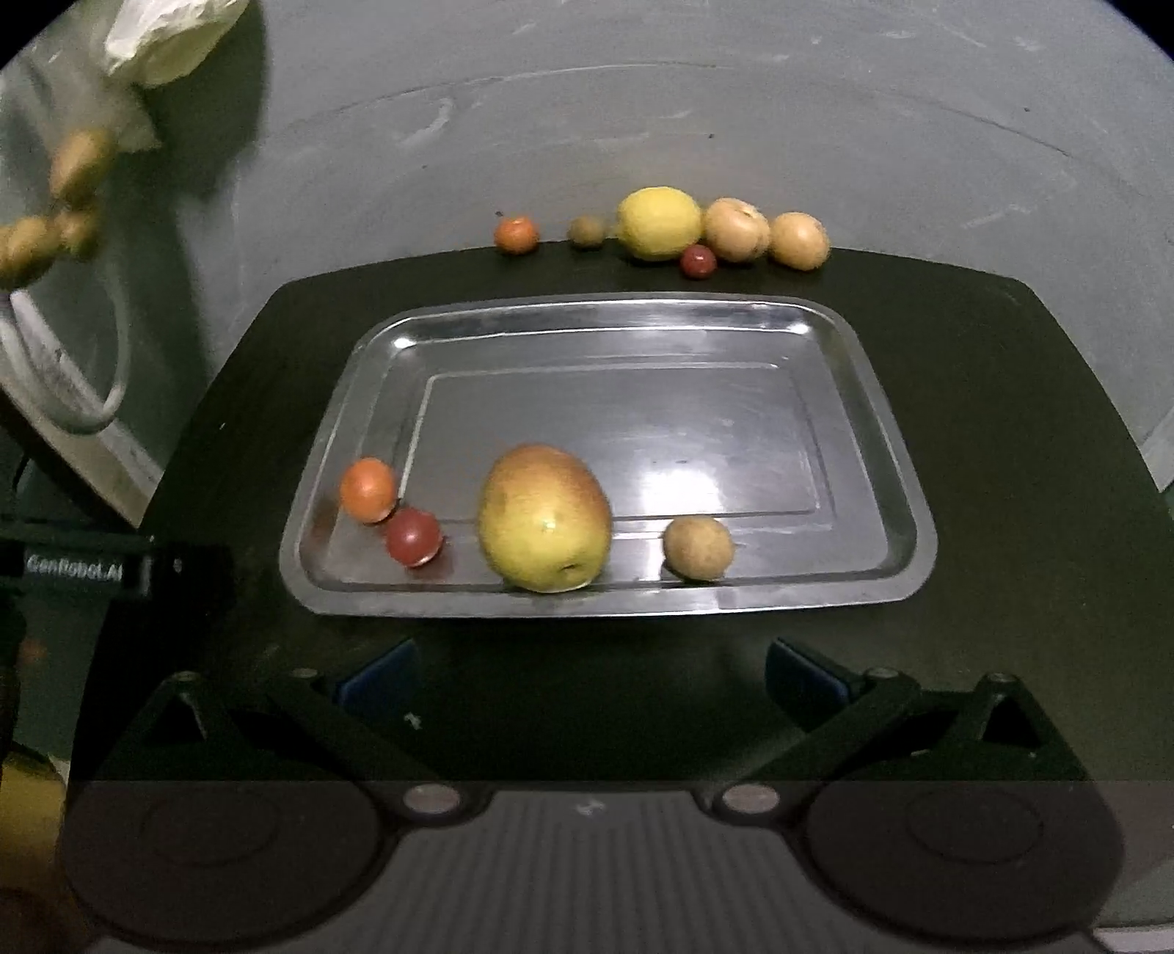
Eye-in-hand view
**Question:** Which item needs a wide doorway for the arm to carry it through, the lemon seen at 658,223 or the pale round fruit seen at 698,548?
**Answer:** The lemon

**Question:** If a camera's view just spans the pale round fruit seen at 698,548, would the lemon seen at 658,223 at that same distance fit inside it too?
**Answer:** No

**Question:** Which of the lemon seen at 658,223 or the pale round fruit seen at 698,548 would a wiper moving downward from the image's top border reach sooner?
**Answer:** The lemon

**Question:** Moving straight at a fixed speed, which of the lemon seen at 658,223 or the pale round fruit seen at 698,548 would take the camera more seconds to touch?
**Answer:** The lemon

